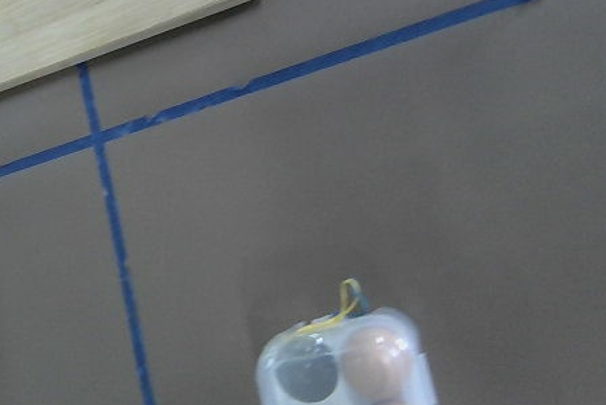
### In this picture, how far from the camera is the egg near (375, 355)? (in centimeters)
37.4 cm

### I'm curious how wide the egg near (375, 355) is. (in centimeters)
4.3 cm

